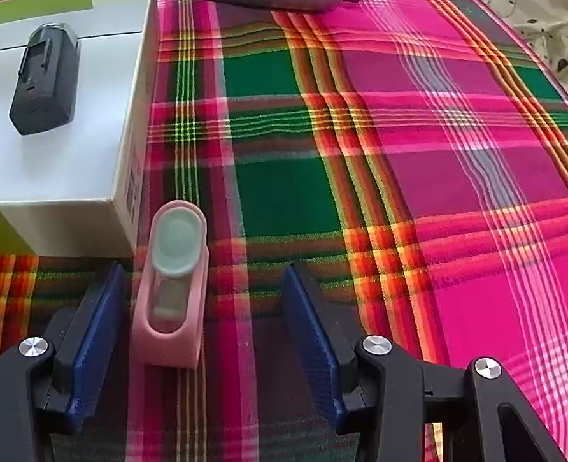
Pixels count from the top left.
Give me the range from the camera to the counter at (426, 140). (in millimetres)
176 mm
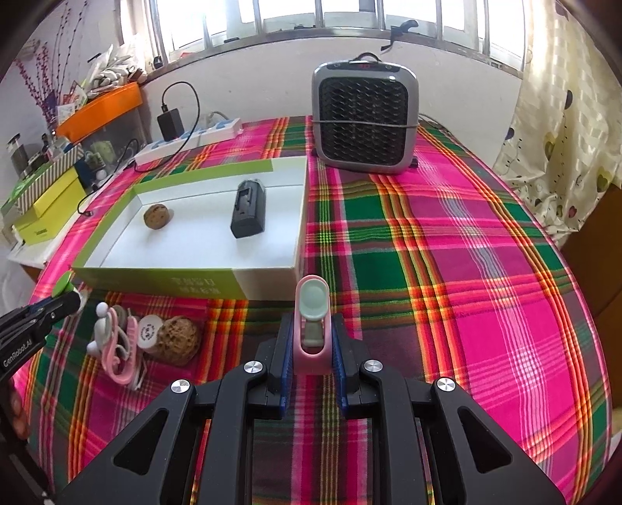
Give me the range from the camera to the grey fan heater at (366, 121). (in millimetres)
213 mm
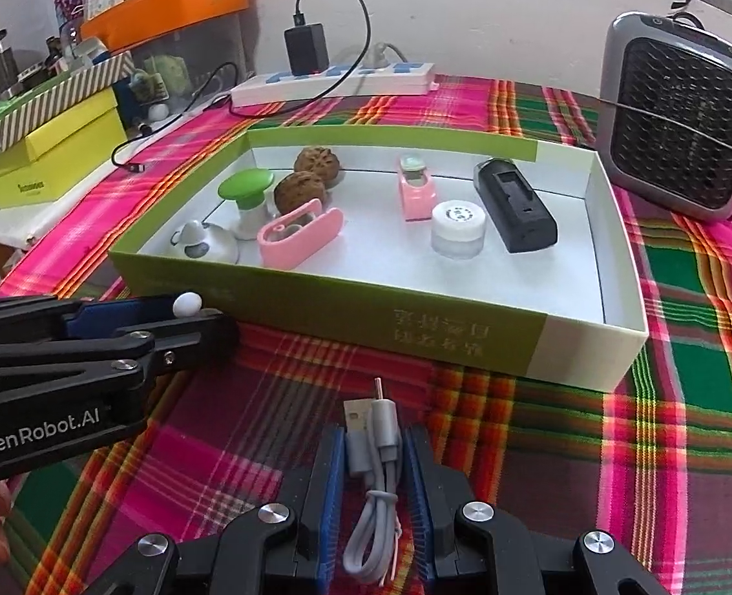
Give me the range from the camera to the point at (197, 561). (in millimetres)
61 mm
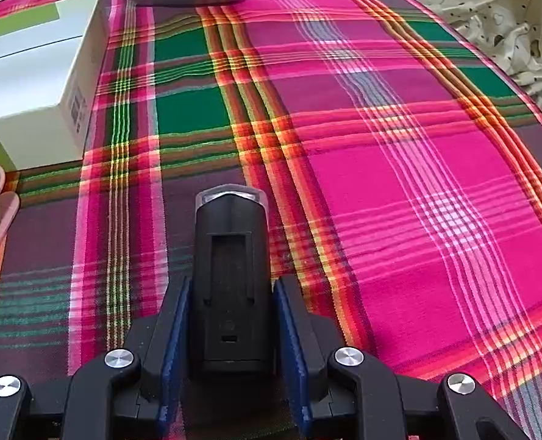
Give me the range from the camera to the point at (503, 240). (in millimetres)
145 mm
